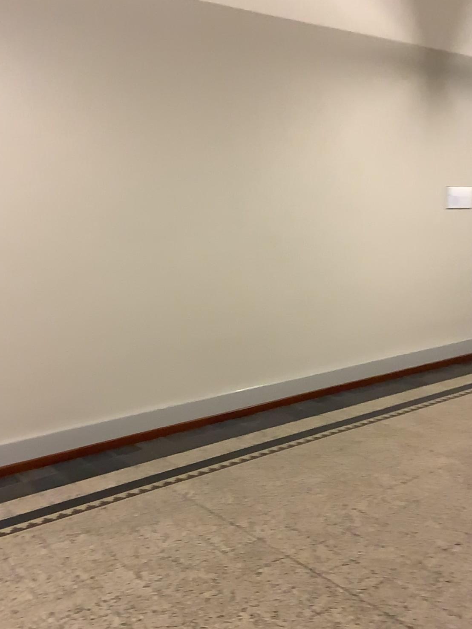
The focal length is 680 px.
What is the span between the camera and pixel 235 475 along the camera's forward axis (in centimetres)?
405

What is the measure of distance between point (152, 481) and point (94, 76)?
8.29 feet

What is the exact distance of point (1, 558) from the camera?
3119 millimetres

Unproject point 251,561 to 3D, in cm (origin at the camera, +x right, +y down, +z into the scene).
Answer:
(7, 108, 306)

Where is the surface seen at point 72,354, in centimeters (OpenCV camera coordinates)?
(-105, 25, 439)

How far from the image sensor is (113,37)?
14.1ft

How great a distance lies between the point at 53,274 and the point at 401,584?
2655 millimetres

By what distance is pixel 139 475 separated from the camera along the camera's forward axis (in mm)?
4046

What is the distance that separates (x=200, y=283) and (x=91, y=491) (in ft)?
5.59

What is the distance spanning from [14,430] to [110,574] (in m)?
1.52

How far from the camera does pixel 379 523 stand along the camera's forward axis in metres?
3.41

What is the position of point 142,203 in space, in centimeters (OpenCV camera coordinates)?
(-63, -75, 458)

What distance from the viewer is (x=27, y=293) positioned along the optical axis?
163 inches

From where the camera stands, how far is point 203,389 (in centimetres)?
502

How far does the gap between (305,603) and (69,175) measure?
9.27 ft

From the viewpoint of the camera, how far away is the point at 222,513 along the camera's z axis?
3545 millimetres

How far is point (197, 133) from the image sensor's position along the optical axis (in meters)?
4.79
